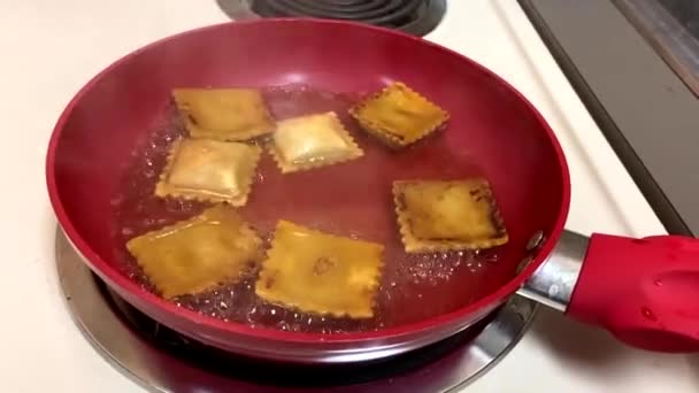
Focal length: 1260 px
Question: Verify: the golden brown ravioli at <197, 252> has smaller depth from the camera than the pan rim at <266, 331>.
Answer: No

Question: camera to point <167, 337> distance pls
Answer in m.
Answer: 0.622 m

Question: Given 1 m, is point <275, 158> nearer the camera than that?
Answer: Yes

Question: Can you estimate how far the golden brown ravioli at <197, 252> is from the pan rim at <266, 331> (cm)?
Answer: 10.8 cm

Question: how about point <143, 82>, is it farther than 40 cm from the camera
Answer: Yes

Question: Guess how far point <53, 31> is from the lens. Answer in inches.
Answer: 31.8 in

